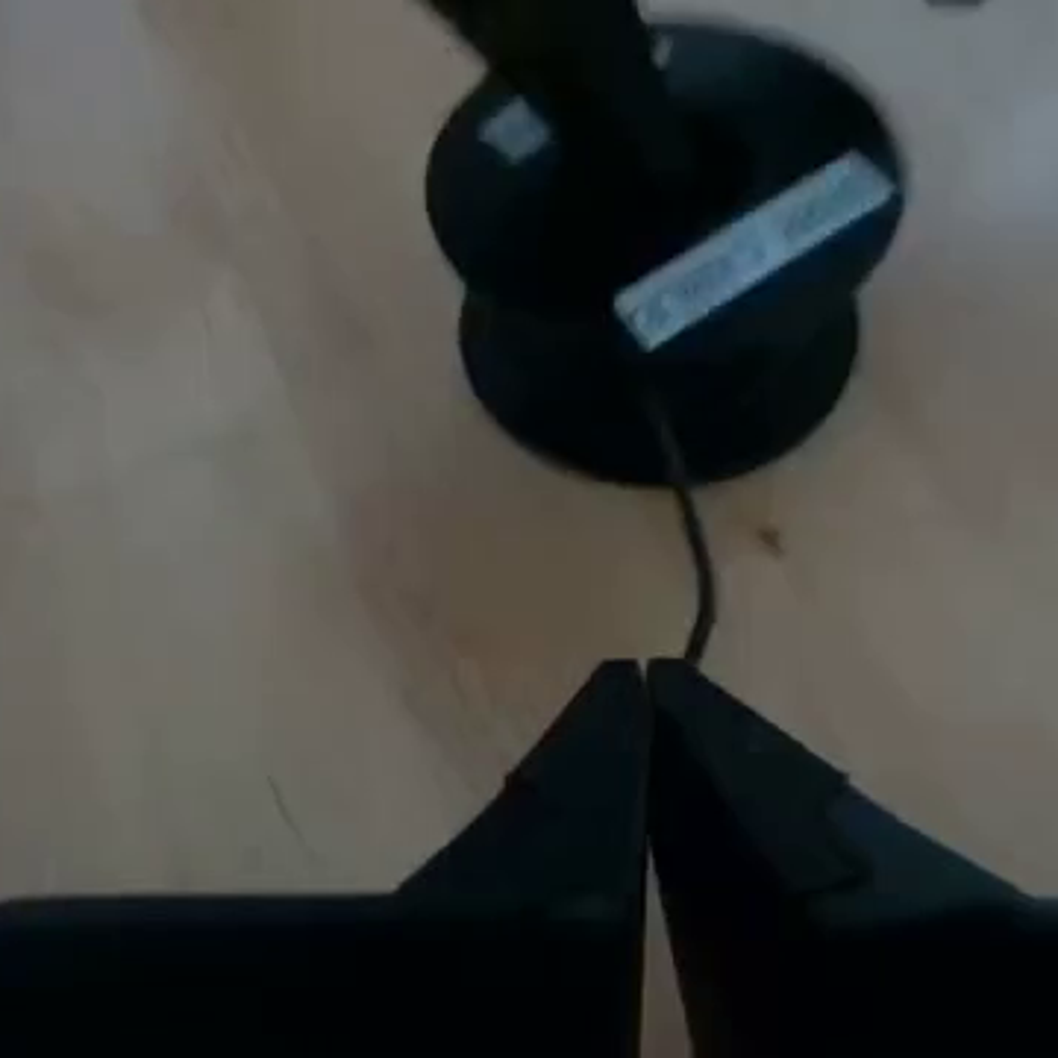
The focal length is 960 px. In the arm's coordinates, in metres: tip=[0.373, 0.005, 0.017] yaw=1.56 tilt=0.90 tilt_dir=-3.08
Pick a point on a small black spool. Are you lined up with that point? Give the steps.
Small black spool: at (574, 195)
Where the gripper would land if lowered vertically: (647, 759)
Error right in the image ≈ -0.007 m
Error up in the image ≈ 0.074 m
Image right, in the arm's axes = (cos(yaw), sin(yaw)) = (cos(1.56), sin(1.56)) = (0.011, 1.000)
Image up, in the arm's axes = (-sin(yaw), cos(yaw)) = (-1.000, 0.011)
Move = error right × image right + error up × image up = -0.007 × (0.011, 1.000) + 0.074 × (-1.000, 0.011) = (-0.074, -0.006) m
Goal = tip + move = (0.373, 0.005) + (-0.074, -0.006) = (0.299, -0.001) m
Distance to move = √((-0.074)² + (-0.006)²) = 0.074 m
Lined up (within 0.02 m)? 0.074 ≥ 0.02, so no
